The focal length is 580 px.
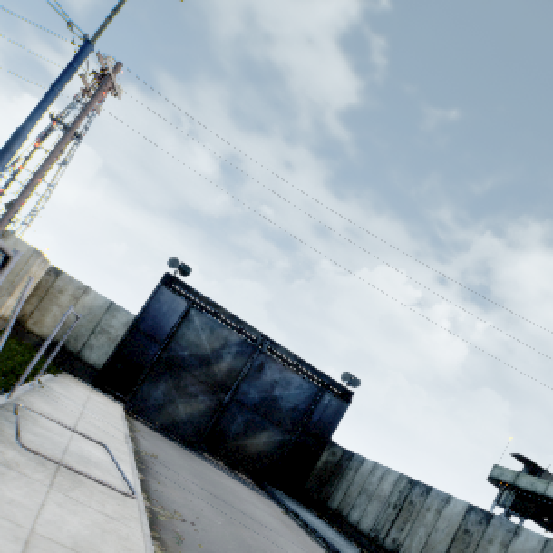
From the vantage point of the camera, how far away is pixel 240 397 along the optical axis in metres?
27.7

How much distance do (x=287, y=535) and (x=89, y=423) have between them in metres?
6.40

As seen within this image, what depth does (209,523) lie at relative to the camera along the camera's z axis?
38.6ft

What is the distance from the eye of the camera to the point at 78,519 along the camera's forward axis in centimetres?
675

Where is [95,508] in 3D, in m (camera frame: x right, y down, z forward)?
(-2.37, 3.11, 7.55)

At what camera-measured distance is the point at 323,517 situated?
84.8 feet

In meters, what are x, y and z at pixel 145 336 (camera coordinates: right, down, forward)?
(-5.81, 2.95, 26.79)

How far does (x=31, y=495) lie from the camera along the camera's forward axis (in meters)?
6.69

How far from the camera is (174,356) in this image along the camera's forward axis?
27.1 m

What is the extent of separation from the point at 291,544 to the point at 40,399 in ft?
24.1

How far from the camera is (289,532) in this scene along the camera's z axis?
55.6 ft

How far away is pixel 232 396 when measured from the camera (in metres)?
27.6

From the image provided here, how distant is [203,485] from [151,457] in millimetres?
1789

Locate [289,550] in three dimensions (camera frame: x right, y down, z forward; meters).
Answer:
(0.34, 6.94, 13.82)

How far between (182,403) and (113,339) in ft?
13.8

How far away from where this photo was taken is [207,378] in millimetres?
27380

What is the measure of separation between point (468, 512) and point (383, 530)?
4651mm
